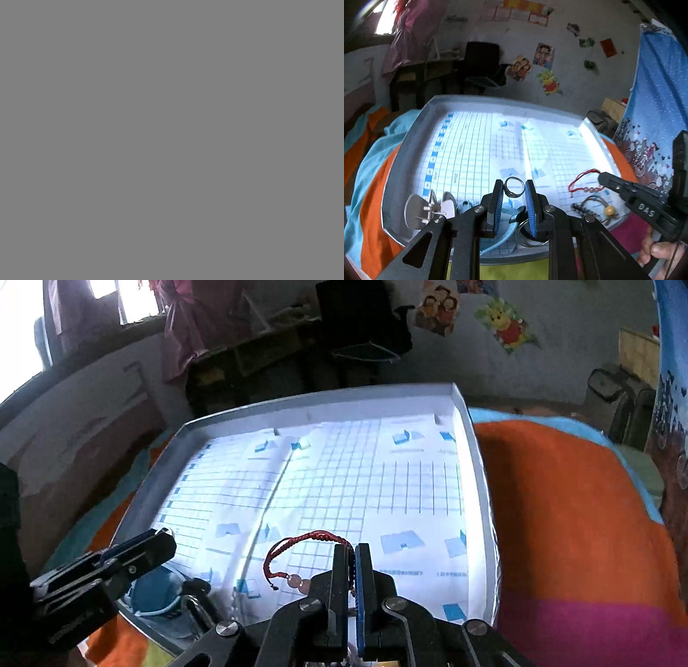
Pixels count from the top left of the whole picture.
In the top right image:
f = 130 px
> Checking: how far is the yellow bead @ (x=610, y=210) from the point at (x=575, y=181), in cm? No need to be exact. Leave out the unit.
8
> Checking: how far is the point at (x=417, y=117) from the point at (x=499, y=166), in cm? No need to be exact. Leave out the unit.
16
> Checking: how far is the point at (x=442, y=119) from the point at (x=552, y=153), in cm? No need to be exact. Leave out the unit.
21
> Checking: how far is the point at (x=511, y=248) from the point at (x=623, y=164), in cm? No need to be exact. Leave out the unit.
36
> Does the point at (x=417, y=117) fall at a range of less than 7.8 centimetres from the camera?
no
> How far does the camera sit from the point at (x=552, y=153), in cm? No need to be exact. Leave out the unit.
22
